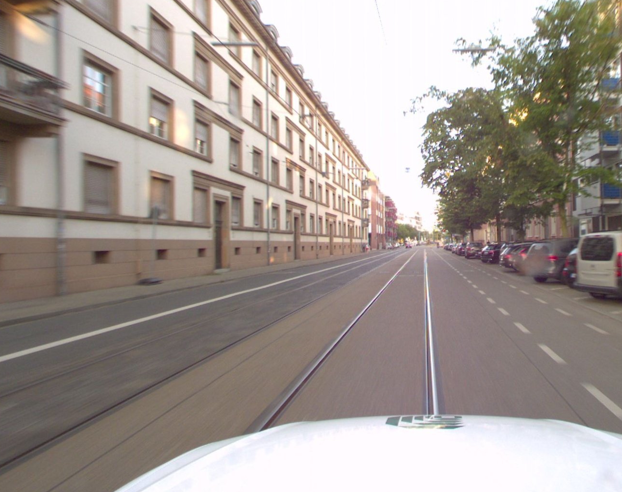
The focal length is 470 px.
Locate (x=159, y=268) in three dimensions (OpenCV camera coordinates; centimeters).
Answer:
(-565, 87, 2041)

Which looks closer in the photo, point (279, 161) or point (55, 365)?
point (55, 365)

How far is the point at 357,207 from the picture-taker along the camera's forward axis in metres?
73.4

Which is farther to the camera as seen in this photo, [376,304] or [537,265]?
[537,265]

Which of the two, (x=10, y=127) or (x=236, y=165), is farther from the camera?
(x=236, y=165)

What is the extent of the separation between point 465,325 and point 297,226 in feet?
108

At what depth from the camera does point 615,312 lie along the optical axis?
8637 mm

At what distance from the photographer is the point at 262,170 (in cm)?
3187

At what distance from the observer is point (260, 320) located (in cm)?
966

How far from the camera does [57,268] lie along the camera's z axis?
15379mm

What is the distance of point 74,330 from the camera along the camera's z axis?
31.7 feet

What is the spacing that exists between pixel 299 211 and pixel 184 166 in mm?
18661

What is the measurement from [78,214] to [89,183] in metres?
1.39

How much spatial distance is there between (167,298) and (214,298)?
1.59 metres

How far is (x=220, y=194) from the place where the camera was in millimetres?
25756

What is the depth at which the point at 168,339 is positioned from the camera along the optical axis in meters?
8.16

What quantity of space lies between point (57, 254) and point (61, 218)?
1.04 meters

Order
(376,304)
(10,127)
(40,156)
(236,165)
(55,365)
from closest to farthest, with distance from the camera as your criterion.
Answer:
(55,365) < (376,304) < (10,127) < (40,156) < (236,165)

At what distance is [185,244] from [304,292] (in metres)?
9.28

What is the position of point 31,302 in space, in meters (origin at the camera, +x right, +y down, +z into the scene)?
(-6.73, 1.39, 13.71)

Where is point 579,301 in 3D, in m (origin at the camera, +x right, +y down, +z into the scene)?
(6.73, 1.39, 10.53)

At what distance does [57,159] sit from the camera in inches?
607

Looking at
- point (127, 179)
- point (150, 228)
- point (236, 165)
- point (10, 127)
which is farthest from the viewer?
point (236, 165)
